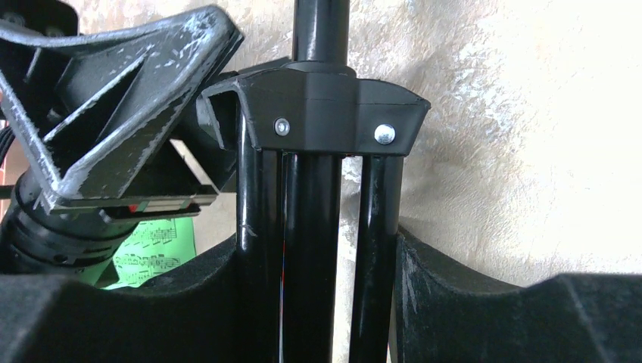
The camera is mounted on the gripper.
Of the spot at pixel (432, 160) and the spot at pixel (272, 240), the more remote from the camera is the spot at pixel (432, 160).
Between the spot at pixel (210, 120) and the spot at pixel (45, 214), the one more in the foreground is the spot at pixel (210, 120).
The spot at pixel (395, 107) and the spot at pixel (466, 32) differ in depth, and the closer of them is the spot at pixel (395, 107).
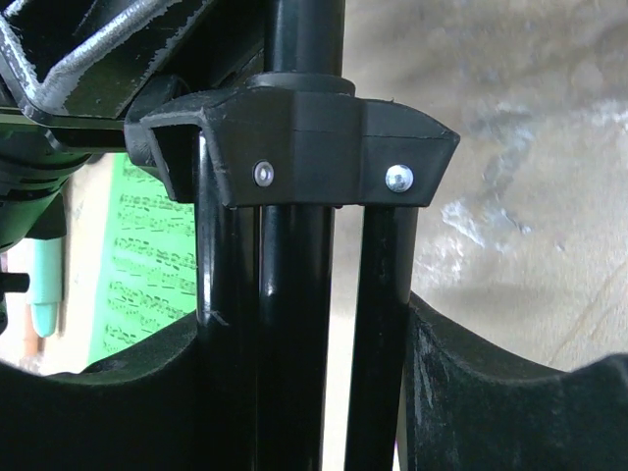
Of the spot at pixel (574, 191) and the spot at pixel (176, 354), the more remote from the camera is the spot at pixel (574, 191).
Between the spot at pixel (463, 318) and the spot at pixel (558, 333), the one more in the foreground is the spot at pixel (558, 333).
The spot at pixel (575, 205) and the spot at pixel (93, 105) differ in depth, and the closer of them is the spot at pixel (93, 105).
